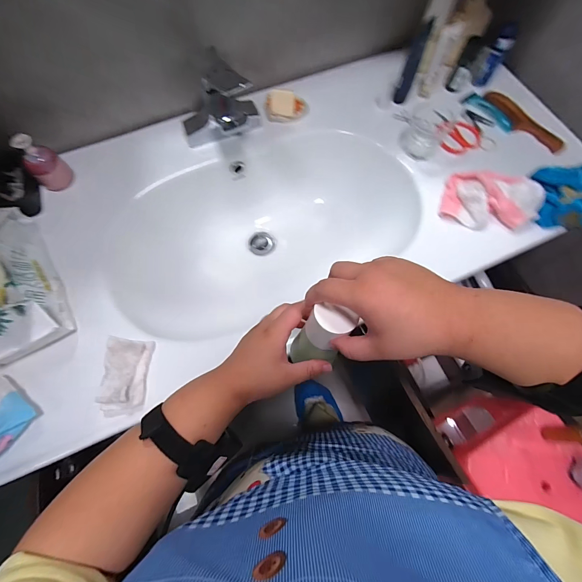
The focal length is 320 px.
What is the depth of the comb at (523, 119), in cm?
61.3
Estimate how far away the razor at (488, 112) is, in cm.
62.8
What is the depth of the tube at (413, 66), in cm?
58.7
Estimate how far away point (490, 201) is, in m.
0.520
